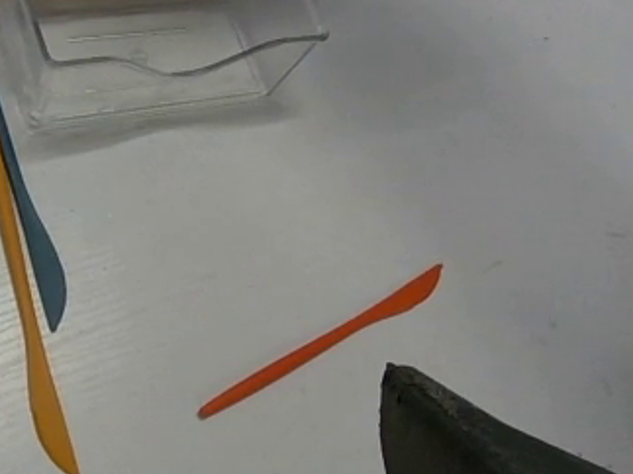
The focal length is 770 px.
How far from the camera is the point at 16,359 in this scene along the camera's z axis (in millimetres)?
341

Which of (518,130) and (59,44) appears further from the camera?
(518,130)

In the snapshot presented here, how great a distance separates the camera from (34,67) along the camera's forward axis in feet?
1.168

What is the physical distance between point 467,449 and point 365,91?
431 millimetres

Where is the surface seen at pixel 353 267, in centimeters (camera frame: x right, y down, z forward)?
(2.1, 1.8, 45.6)

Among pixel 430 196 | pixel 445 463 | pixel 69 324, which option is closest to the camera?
pixel 445 463

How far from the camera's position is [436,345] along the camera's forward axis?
18.25 inches

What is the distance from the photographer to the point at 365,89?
1.695 feet

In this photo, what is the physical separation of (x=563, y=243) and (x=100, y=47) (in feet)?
1.079

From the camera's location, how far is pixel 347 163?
1.589 ft

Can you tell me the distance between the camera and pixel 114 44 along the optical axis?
435 millimetres

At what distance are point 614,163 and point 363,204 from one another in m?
0.230

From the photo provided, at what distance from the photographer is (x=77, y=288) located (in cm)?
36.9

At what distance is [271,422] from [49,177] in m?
0.170

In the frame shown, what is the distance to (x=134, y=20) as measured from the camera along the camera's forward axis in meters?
0.448

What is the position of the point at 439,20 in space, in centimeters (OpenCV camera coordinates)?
(8.5, -15.2, 57.7)

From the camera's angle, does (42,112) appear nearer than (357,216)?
Yes
